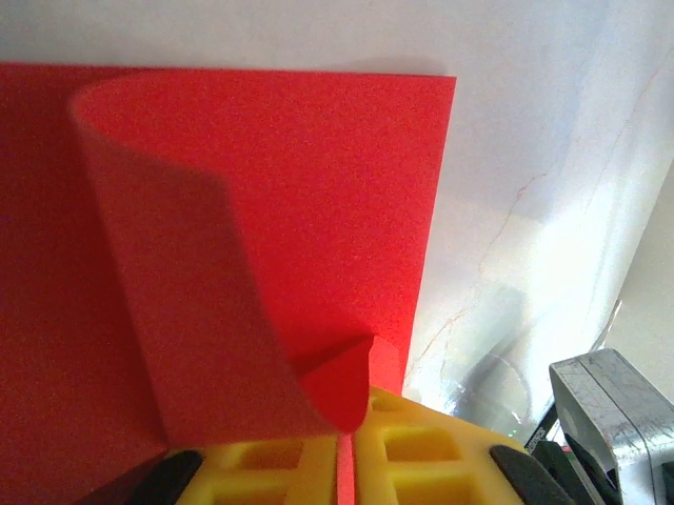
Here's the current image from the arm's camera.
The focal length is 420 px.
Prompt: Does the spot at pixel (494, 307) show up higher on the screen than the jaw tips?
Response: yes

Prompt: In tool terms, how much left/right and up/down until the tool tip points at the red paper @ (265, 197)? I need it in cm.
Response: left 1.2, then up 5.3

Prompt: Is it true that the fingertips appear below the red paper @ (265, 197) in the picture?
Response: yes

